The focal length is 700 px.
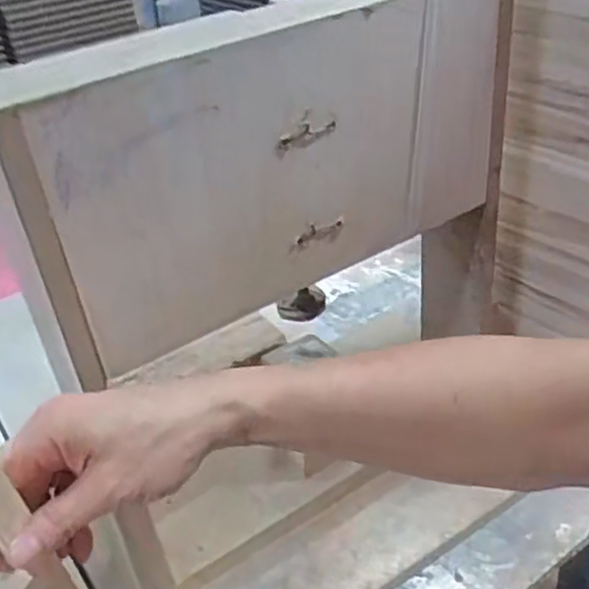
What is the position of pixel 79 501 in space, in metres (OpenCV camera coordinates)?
(-0.113, 0.109, 0.360)

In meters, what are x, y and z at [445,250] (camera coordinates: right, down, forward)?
(0.142, -0.041, 0.668)

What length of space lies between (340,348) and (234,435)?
1.587ft

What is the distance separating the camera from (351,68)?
0.473m

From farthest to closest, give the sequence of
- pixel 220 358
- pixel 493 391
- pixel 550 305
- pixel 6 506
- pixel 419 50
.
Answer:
pixel 220 358 → pixel 550 305 → pixel 419 50 → pixel 493 391 → pixel 6 506

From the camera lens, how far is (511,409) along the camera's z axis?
1.273ft

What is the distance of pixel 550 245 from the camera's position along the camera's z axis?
0.647 m

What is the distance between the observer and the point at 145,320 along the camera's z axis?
1.461ft

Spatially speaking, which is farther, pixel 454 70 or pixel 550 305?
pixel 550 305

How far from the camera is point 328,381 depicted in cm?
39.5

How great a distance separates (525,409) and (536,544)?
0.288m

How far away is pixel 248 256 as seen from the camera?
1.565 feet

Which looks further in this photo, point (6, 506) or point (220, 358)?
point (220, 358)

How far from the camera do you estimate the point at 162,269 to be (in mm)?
441

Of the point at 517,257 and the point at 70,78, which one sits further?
the point at 517,257

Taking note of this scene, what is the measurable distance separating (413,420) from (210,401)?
0.115 m

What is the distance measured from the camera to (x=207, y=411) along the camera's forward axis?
378 mm

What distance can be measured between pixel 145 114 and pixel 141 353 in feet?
0.494

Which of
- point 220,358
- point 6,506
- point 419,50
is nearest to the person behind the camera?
point 6,506

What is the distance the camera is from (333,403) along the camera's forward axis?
1.288 ft

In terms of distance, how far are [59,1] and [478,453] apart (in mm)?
1951

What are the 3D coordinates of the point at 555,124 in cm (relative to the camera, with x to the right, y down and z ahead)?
(21.4, -13.8, 59.0)

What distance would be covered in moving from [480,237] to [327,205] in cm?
18.1
